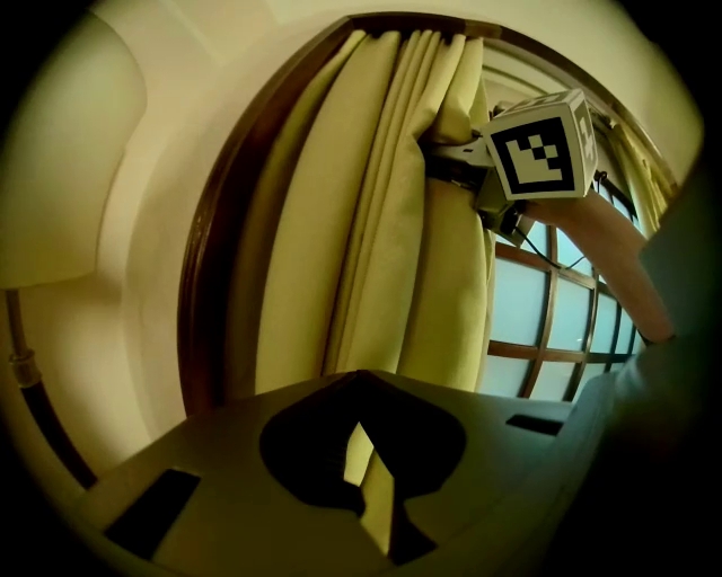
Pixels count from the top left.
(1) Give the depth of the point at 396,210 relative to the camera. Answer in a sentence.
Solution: From where the picture was taken, the point at 396,210 is about 12.3 centimeters away.
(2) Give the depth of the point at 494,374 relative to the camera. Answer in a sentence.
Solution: From where the picture was taken, the point at 494,374 is about 36.7 centimeters away.
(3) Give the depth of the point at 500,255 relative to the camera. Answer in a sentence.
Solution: From where the picture was taken, the point at 500,255 is about 37.9 centimeters away.
